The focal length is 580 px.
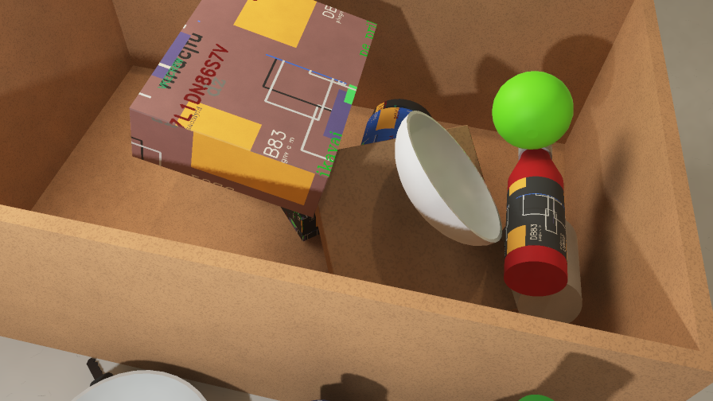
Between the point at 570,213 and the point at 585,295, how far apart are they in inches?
5.01

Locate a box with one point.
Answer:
(255, 98)

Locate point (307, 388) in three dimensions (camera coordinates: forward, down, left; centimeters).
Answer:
(47.8, 15.6, 4.1)

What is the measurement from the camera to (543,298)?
1.565ft

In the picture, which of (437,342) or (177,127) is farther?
(177,127)

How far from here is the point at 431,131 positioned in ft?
1.693

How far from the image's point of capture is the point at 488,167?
2.290 ft

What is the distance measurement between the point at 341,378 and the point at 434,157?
8.30 inches

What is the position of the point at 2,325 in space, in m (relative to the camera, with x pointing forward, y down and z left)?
(0.515, 0.111, 0.315)

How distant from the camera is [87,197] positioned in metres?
0.641

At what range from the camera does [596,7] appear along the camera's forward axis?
0.581 m

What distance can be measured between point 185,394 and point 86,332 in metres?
0.098

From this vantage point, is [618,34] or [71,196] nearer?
[618,34]

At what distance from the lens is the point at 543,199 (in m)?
0.467

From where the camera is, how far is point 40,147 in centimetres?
62.2

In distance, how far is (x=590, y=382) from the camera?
36.1 centimetres

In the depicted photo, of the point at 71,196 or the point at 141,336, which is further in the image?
the point at 71,196

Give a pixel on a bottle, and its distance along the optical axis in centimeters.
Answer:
(535,226), 45.0 centimeters

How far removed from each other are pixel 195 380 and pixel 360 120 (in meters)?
0.372

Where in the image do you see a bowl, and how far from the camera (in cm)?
[448, 181], 52.7 cm
